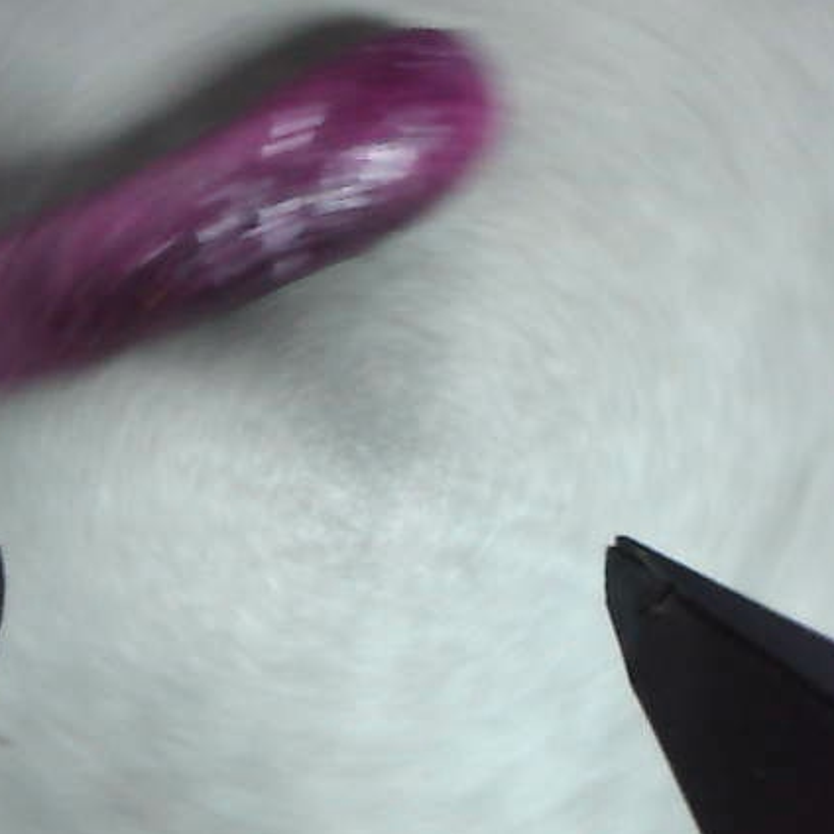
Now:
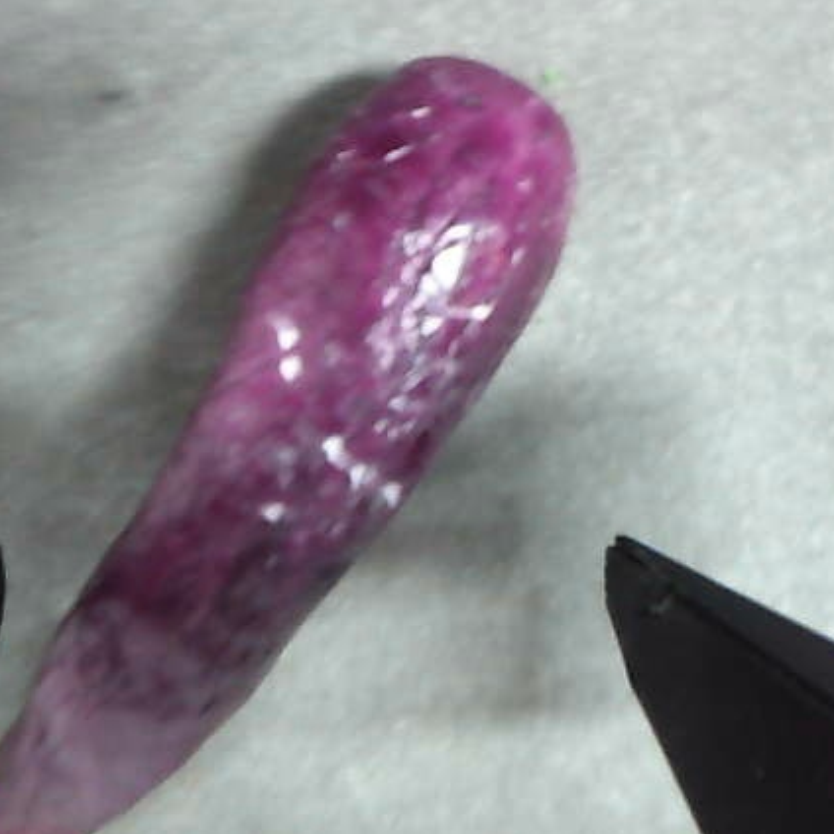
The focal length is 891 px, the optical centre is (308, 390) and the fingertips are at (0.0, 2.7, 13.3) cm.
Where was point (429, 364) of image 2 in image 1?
[356, 200]
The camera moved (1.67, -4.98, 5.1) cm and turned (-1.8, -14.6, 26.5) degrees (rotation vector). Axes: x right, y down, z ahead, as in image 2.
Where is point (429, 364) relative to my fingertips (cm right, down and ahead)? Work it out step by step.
Same point in image 1: (356, 200)
Lens distortion: small
With the camera's turn undone = (356, 200) rotated by (1.8, 14.6, -26.5) degrees = (482, 110)
Shift in y = 110 - 364 = -254 px
Pixels from centre = 110 - 390 = -280 px
Depth = (focal length * move down - pixels from centre * move ahead) / shift = (891 * (-4.98) - (-280) * 5.1) / (-254) = (-4437.18 - (-1428)) / (-254) = -3009.18 / (-254) = 11.8 cm
Right of the camera = (x - centre x) * depth / focal length = (429 - 308) * 11.8 / 891 = 1.6 cm
Down from the camera = (y - centre y) * depth / focal length = (364 - 390) * 11.8 / 891 = -0.3 cm
Offset = (right, down, depth) - fingertips = (1.6, -0.3, 11.8) - (0.0, 2.7, 13.3) = (1.6, -3.0, -1.5) cm
Is that point where the fingertips would close? no
